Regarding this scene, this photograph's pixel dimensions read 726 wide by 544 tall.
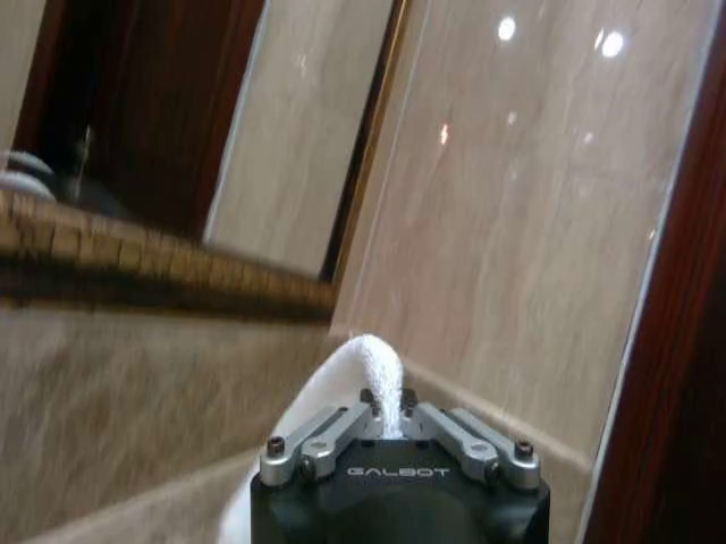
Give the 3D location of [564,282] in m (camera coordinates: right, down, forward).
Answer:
(0.273, 0.009, 0.512)

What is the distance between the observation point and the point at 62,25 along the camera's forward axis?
39.56 inches

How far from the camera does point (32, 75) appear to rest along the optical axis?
3.273 feet

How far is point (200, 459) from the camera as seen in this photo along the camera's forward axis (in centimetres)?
37.0

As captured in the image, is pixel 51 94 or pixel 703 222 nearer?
pixel 703 222

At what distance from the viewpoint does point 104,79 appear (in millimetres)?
1035

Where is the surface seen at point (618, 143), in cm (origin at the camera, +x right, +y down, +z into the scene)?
(34.8, -13.6, 51.0)

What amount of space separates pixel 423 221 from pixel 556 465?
32.0 centimetres

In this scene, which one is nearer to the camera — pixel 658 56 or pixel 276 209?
pixel 658 56

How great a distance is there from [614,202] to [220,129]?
2.359 feet

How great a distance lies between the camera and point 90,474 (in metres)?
0.280

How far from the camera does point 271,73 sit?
2.469ft

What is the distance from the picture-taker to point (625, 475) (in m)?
0.449

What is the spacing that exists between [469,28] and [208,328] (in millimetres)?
540

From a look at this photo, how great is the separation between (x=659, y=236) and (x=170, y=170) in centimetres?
94.2

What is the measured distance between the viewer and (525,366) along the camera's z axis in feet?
1.694

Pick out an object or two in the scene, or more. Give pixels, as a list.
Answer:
- white cloth [370,359]

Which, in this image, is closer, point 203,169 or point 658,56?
point 658,56
